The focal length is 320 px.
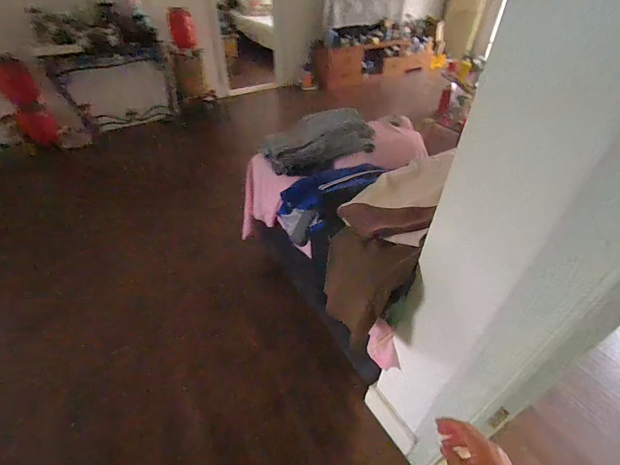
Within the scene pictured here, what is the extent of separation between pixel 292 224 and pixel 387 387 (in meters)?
0.678

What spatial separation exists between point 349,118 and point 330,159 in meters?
0.198

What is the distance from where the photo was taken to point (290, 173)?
4.856 feet

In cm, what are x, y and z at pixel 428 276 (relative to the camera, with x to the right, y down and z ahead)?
(28.1, 10.5, 76.1)

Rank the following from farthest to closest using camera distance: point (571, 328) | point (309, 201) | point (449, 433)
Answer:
point (309, 201)
point (571, 328)
point (449, 433)

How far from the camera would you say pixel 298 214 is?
123.8 centimetres

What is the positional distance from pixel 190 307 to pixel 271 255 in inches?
22.65

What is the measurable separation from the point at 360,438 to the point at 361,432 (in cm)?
2.4

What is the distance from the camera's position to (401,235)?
2.777ft

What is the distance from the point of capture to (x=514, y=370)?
2.079 ft

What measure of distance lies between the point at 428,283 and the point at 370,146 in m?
0.877

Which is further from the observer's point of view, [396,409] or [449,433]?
[396,409]

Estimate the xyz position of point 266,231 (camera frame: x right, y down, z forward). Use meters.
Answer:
(-0.215, -0.003, 1.577)

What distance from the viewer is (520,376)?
62.8 cm

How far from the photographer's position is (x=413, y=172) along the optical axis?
3.460ft

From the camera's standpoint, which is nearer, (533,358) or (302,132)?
(533,358)

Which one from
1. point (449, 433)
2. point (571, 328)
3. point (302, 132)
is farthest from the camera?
point (302, 132)

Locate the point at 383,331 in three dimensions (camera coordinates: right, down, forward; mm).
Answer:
(235, 314, 1019)

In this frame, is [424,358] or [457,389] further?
[424,358]

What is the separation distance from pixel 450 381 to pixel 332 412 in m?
0.656

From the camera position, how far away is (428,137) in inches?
83.06

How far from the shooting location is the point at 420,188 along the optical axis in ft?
3.115

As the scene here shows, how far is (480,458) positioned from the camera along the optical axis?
0.396 metres
